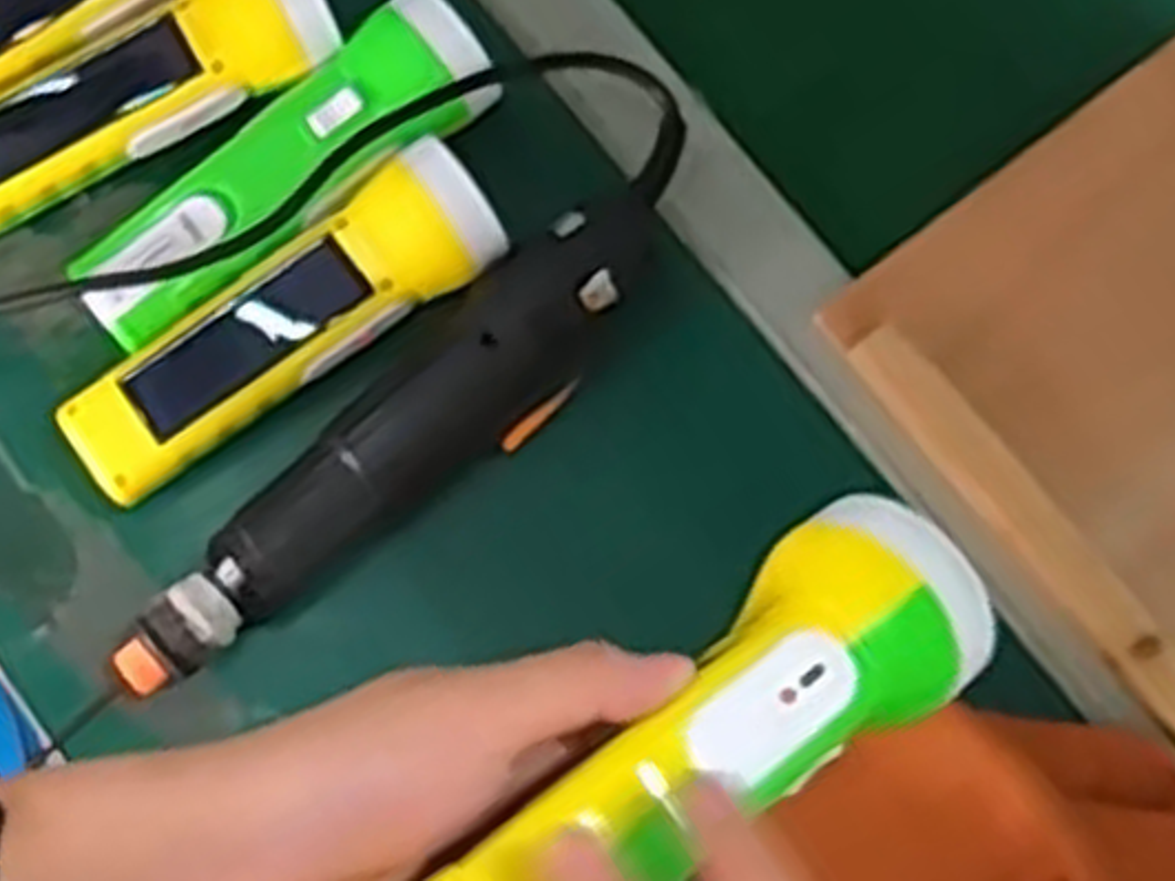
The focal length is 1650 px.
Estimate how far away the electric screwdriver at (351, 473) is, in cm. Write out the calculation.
Opposite edges: (148, 696), (648, 196)
True size across the view ≈ 25.1 cm
Apparent size = √((648 - 148)² + (696 - 196)²) = 707 px
Distance = focal length · true size / apparent size = 1650 · 25.1 / 707 = 58.6 cm
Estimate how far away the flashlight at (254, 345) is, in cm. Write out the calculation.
Opposite edges: (83, 468), (476, 186)
True size across the view ≈ 17.5 cm
Apparent size = √((476 - 83)² + (468 - 186)²) = 484 px
Distance = focal length · true size / apparent size = 1650 · 17.5 / 484 = 59.7 cm
